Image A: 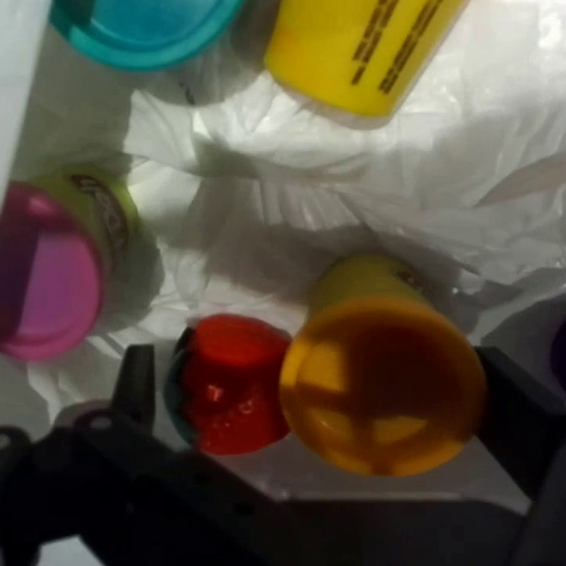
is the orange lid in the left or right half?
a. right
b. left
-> a.
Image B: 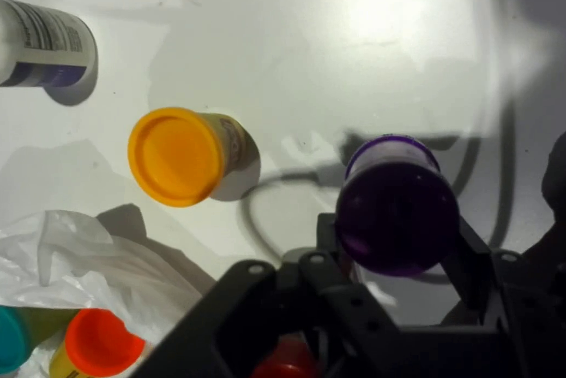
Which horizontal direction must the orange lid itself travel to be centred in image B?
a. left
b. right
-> b.
